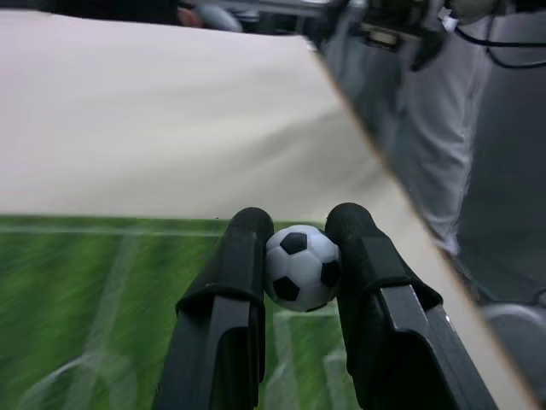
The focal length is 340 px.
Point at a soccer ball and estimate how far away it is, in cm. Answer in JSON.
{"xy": [302, 266], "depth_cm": 7.7}
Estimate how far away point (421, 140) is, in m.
0.833
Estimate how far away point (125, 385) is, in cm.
12.3
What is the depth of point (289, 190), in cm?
22.7
